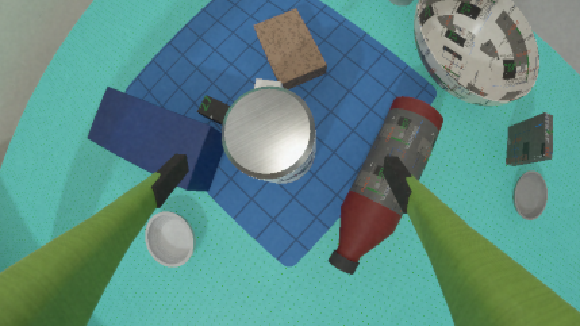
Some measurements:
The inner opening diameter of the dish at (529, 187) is 6.0 centimetres.
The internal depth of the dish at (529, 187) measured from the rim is 1.1 centimetres.
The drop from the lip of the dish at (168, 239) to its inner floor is 1.8 centimetres.
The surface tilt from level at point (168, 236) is 1°.
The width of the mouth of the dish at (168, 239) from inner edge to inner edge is 5.9 centimetres.
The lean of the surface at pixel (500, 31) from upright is 28°.
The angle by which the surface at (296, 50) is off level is 0°.
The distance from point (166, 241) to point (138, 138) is 13.1 centimetres.
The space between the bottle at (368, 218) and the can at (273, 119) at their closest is 4.7 centimetres.
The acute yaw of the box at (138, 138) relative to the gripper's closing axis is 19°.
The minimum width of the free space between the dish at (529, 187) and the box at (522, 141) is 1.4 centimetres.
